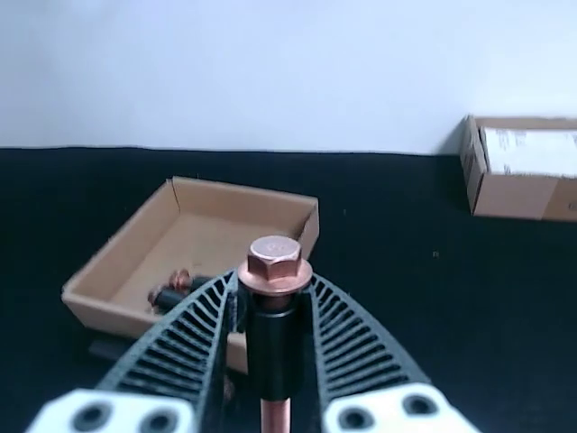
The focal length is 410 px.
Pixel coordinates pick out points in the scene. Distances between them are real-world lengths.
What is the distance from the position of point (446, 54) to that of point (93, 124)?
0.45 metres

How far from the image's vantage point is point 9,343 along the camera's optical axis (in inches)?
13.18

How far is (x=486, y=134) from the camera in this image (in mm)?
440

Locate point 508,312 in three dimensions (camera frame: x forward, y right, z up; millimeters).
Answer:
(321, 165, -75)

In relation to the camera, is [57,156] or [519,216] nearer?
[519,216]

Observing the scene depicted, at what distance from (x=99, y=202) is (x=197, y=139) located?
146mm

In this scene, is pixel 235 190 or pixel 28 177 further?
pixel 28 177

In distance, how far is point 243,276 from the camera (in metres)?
0.12

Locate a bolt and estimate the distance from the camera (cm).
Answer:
(276, 262), 11.9 cm

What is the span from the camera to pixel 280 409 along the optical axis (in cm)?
13.8

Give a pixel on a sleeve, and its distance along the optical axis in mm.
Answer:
(273, 347), 125 mm

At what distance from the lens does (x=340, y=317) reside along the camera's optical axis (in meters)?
0.11

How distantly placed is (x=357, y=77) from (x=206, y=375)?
0.43 m

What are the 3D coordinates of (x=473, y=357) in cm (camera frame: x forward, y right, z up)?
(29.3, 12.6, -10.1)

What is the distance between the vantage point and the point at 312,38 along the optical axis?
0.44 meters

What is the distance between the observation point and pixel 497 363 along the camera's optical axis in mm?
288

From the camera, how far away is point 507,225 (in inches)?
15.73

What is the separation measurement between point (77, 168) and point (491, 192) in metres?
0.51

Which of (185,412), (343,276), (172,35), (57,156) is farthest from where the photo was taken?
(57,156)
